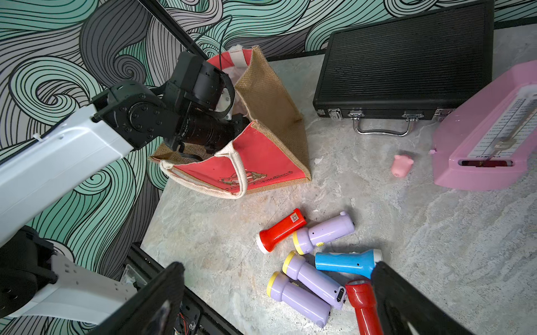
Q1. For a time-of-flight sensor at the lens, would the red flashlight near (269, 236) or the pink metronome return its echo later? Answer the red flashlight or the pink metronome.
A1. The red flashlight

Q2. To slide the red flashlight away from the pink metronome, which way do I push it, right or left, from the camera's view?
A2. Left

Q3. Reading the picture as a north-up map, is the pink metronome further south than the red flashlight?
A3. No

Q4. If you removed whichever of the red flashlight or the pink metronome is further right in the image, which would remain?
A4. The red flashlight

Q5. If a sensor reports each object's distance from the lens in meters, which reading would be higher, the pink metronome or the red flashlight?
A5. The red flashlight

